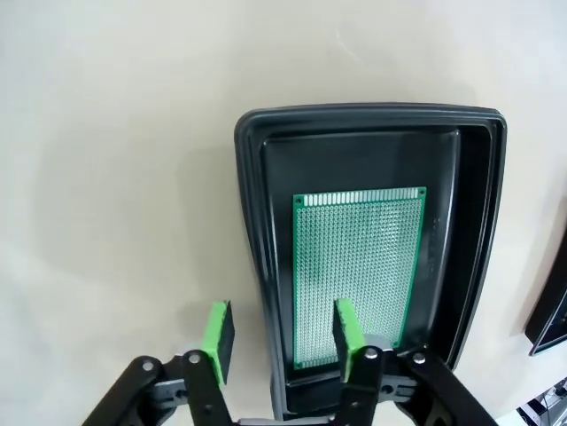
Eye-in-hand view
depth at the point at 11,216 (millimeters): 130
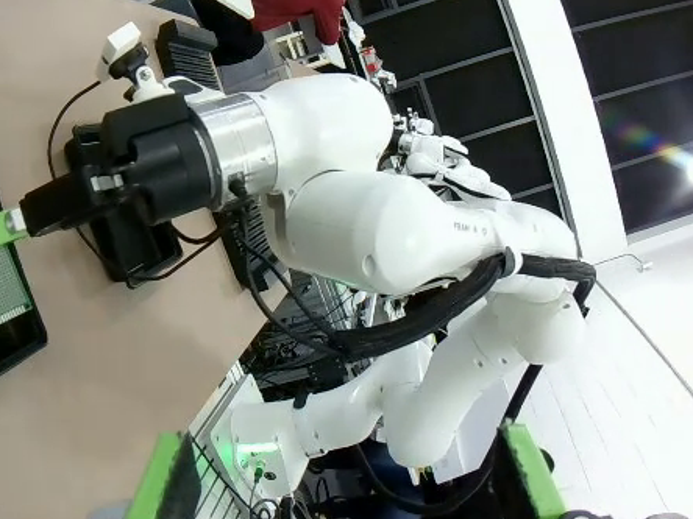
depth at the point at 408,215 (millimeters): 410
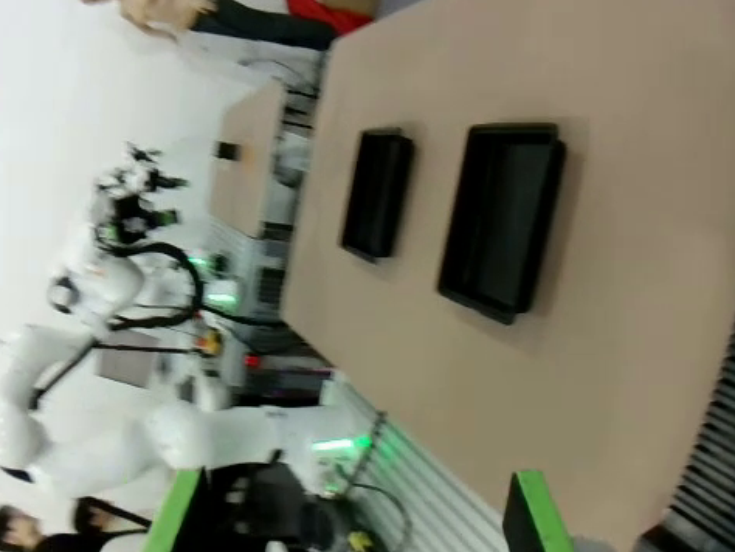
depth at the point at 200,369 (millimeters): 2371
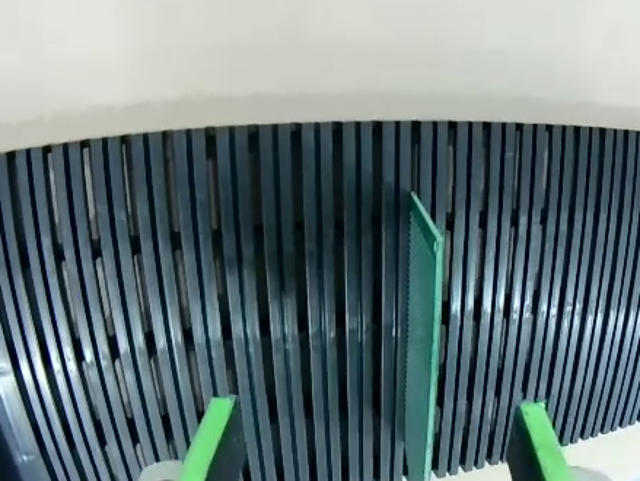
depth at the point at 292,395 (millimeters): 224
